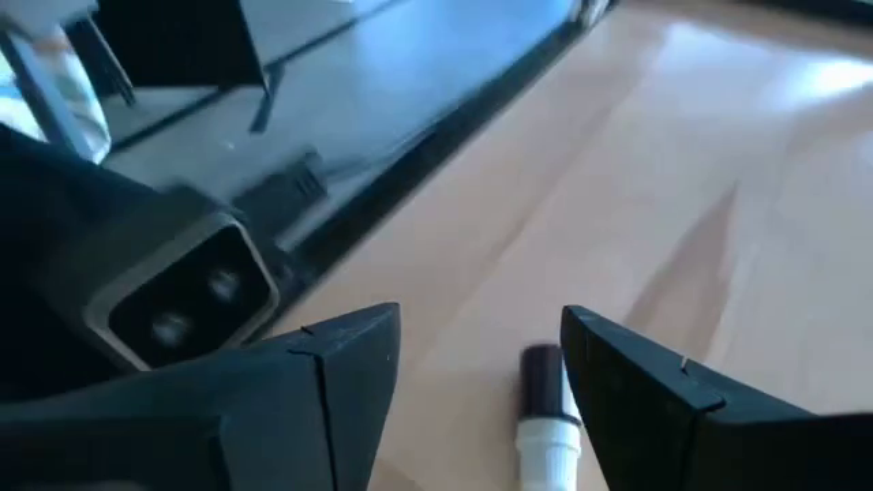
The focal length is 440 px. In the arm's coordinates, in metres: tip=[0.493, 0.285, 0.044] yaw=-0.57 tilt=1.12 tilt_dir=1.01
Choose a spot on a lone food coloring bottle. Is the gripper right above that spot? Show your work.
Lone food coloring bottle: at (546, 411)
Going straight down, the gripper lands at: (477, 397)
Gap right in the picture ≈ 0.019 m
Gap up in the picture ≈ -0.008 m
Picture right, in the arm's axes = (cos(yaw), sin(yaw)) = (cos(-0.57), sin(-0.57)) = (0.842, -0.540)
Picture up, in the arm's axes = (-sin(yaw), cos(yaw)) = (0.540, 0.842)
Move = gap right × picture right + gap up × picture up = 0.019 × (0.842, -0.540) + (-0.008) × (0.540, 0.842) = (0.012, -0.017) m
New position = tip + move = (0.493, 0.285) + (0.012, -0.017) = (0.505, 0.268) m
Length of the move = √(0.012² + (-0.017)²) = 0.021 m
Lined up (within 0.02 m)? 0.021 ≥ 0.02, so no
